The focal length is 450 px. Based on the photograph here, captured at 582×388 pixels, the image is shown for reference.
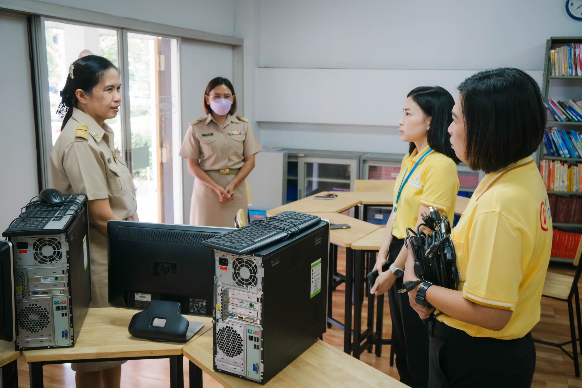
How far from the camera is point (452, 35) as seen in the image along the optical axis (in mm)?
4723

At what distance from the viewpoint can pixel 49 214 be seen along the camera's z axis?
1.44 metres

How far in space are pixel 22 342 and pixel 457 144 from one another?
142 cm

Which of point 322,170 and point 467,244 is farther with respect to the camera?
point 322,170

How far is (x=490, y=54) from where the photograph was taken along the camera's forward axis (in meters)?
4.63

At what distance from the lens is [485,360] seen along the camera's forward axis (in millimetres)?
1132

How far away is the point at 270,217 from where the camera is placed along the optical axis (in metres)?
1.40

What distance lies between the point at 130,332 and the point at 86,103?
3.18 ft

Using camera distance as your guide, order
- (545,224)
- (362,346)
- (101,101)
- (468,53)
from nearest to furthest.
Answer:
(545,224)
(101,101)
(362,346)
(468,53)

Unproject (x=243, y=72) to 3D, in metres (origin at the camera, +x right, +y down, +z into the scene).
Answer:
(-0.56, -1.45, 5.30)

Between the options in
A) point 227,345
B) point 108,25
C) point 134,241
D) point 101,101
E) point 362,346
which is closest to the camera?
point 227,345

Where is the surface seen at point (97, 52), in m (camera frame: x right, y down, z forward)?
(-1.48, -1.08, 3.41)

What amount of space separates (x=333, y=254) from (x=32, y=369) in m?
2.21

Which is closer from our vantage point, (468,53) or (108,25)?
(108,25)

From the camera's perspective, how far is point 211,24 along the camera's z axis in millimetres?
4820

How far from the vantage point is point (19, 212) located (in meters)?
2.98

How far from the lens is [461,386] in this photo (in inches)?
46.4

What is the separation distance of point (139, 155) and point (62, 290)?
8.99 ft

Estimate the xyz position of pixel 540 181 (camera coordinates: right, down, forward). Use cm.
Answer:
(60, -3, 107)

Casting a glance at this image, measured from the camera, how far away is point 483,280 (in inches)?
39.4

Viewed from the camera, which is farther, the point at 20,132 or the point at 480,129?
the point at 20,132

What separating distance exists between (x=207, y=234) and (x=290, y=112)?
3.95m

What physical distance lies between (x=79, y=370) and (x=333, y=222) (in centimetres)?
171
